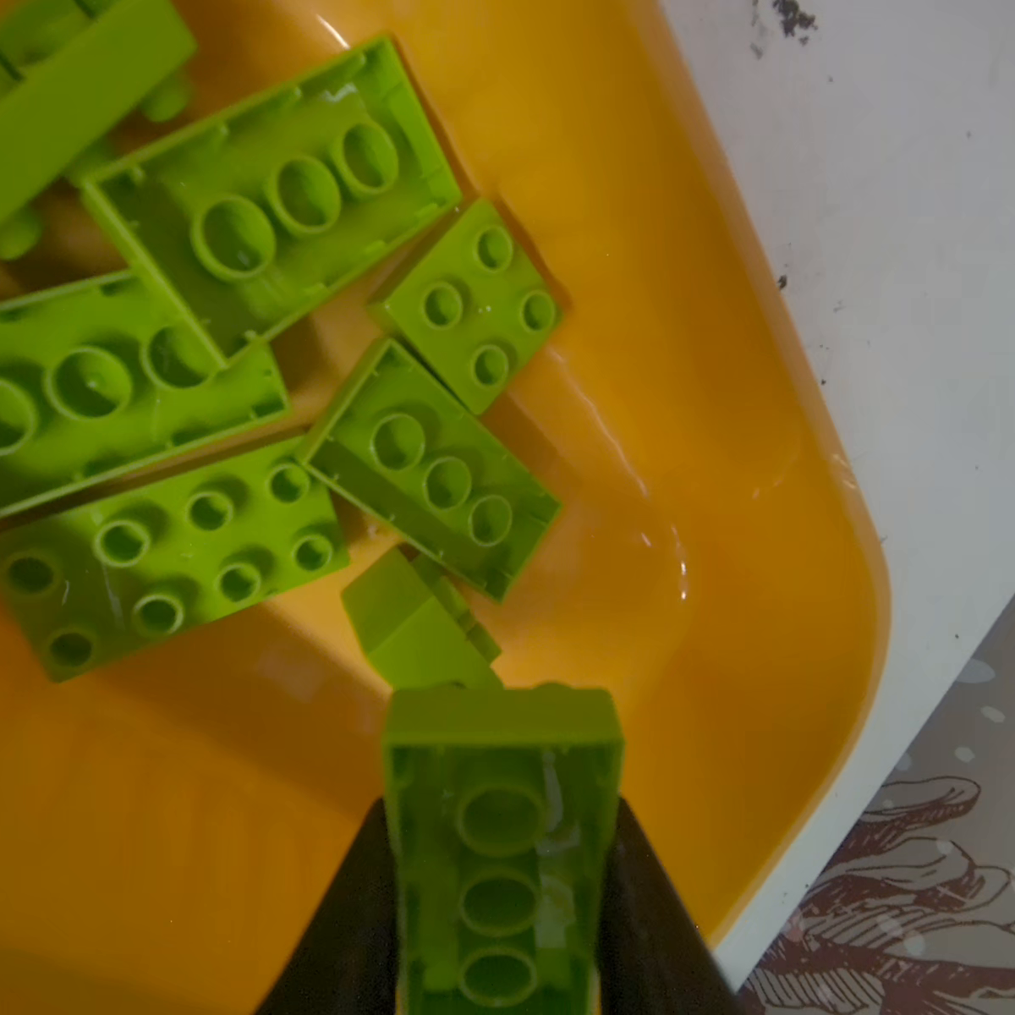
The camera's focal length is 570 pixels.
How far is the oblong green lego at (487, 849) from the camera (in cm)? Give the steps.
Physical size: about 2.9 cm
Edge pixels: (392, 849), (609, 849)
Size in pixels = 609 - 392 = 217 px
Distance = focal length * physical size / size in pixels = 570 * 2.9 / 217 = 7.6 cm
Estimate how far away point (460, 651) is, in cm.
13.1
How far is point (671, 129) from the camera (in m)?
0.09
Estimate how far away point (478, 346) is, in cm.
12.5
